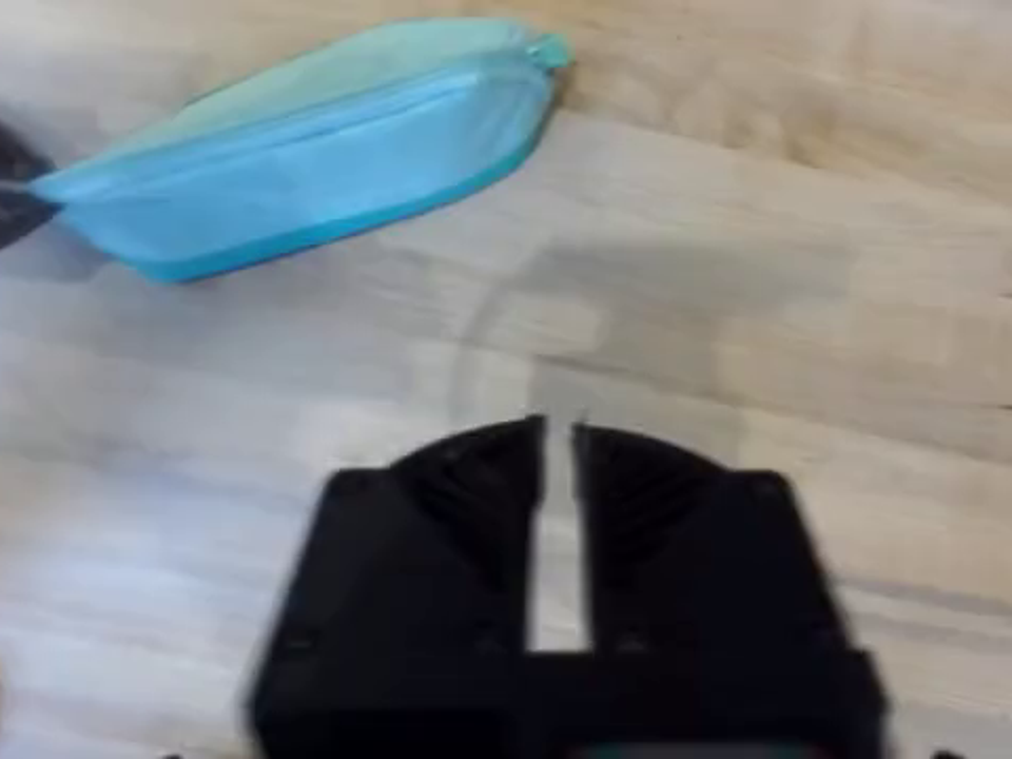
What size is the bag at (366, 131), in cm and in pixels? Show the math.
Real size ≈ 24.2 cm
Endpoints: (82, 233), (570, 58)
Size in the image = √((570 - 82)² + (233 - 58)²) = 518 px
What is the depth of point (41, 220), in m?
0.326
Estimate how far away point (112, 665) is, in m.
0.435
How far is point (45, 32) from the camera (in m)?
0.403
